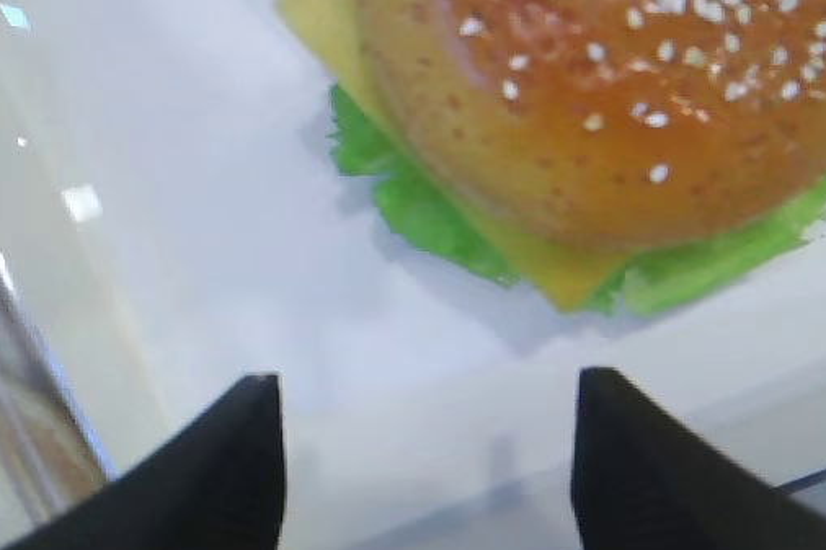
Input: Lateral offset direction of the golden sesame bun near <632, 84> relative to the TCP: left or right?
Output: right
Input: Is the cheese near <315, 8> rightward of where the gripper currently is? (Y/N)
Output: N
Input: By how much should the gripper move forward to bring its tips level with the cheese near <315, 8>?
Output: 2 inches
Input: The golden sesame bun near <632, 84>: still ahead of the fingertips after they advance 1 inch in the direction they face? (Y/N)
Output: N
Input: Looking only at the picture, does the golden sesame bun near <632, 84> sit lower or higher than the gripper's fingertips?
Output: higher
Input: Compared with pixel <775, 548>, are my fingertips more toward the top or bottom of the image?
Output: top
